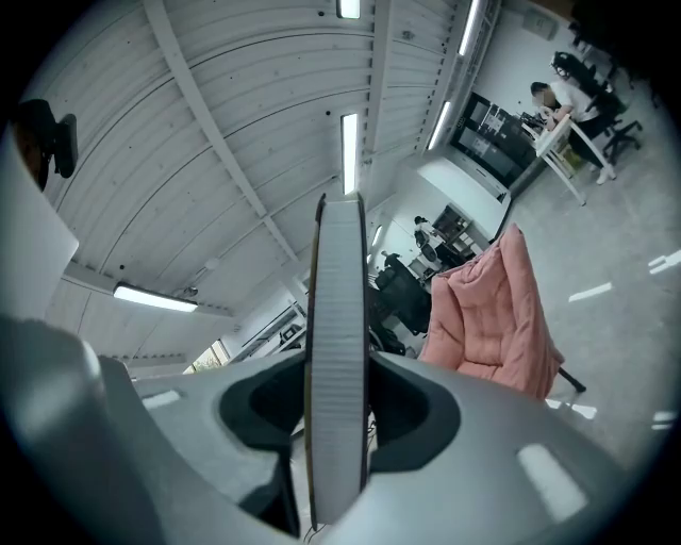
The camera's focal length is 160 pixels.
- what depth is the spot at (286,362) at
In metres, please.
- Depth: 0.081 metres.
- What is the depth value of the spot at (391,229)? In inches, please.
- Around 203.0 inches.
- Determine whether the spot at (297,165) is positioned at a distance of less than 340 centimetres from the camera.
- yes
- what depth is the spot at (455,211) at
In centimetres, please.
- About 301.8 centimetres.
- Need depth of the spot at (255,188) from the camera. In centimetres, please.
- 176.7 centimetres from the camera.
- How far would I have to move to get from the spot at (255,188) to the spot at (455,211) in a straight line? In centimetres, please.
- 384.4 centimetres or so.
